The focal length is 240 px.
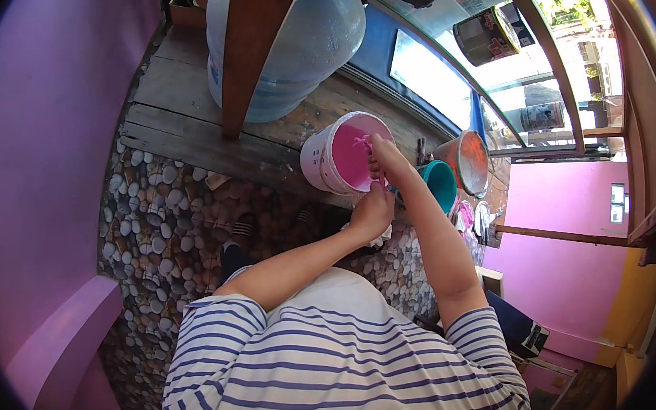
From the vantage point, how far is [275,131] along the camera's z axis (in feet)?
1.991

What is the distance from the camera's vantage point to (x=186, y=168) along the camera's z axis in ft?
3.622

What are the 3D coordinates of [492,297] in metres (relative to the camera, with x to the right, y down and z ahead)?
(1.417, 0.817, 1.578)

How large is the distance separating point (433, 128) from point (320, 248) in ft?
2.367

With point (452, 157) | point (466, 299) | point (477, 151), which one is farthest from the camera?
point (477, 151)

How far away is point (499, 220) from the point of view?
1186 millimetres

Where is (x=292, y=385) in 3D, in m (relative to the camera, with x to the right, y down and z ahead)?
(-0.032, 0.167, 0.170)

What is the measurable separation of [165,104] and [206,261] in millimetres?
987

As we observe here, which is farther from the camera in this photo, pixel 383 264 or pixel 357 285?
pixel 383 264

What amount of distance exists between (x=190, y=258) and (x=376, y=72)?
51.73 inches

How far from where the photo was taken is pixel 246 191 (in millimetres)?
1262

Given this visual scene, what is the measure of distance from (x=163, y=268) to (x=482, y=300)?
1462 mm

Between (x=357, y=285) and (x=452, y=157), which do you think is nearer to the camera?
(x=357, y=285)

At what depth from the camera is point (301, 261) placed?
0.361 metres

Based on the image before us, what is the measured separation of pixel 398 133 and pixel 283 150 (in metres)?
0.420

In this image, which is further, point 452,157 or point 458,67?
point 452,157

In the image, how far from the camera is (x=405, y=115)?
0.796 m

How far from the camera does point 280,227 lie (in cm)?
133.0

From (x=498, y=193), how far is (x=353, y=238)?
1.259 metres

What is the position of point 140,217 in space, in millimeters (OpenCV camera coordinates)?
(-1037, 86, 1018)

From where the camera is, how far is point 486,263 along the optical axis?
222.7 centimetres

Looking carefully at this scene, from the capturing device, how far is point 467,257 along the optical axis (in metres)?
0.345

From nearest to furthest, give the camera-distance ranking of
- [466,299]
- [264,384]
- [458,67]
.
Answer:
[264,384] < [466,299] < [458,67]
